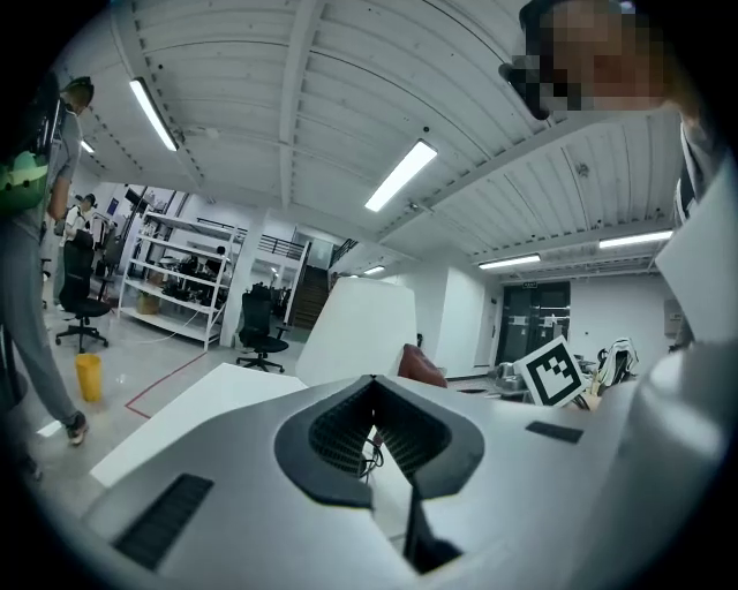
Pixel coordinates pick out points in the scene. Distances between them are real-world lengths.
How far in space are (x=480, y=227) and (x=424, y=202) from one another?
1100mm

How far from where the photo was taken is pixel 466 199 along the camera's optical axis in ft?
6.760

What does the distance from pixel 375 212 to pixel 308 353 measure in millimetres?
3067

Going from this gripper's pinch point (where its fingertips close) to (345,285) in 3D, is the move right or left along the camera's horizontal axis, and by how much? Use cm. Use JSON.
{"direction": "left", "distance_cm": 4.6}

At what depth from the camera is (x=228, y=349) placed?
2.266 m

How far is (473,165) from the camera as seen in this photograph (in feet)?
4.904

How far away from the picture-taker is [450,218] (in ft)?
8.381

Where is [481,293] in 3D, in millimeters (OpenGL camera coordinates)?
(2576, 4, -3625)

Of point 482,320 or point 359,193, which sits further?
point 482,320

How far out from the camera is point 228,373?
49.0cm

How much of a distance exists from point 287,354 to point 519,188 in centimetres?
436.1

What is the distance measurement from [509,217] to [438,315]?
81.44 inches

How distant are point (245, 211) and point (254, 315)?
469.6 centimetres

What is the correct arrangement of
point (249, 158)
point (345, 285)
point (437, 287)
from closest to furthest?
1. point (345, 285)
2. point (249, 158)
3. point (437, 287)

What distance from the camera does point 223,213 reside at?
438.5cm

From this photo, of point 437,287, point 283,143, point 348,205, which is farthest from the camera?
point 437,287

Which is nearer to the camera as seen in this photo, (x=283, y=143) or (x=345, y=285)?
(x=345, y=285)

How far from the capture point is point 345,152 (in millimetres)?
1736

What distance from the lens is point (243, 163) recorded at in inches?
75.60

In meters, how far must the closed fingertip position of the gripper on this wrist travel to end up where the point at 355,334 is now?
0.120

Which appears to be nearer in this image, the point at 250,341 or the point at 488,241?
the point at 250,341

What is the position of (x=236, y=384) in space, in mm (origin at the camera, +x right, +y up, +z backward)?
(-437, -300, -453)

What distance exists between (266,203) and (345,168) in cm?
181.4

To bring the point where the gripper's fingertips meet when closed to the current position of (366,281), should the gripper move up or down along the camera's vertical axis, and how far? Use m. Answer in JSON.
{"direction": "up", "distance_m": 0.071}

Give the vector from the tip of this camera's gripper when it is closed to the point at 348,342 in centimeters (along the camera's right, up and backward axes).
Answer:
(-3.6, -1.2, -11.3)

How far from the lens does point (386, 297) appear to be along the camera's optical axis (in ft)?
0.815

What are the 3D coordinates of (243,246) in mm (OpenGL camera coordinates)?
(-2169, 820, -2570)
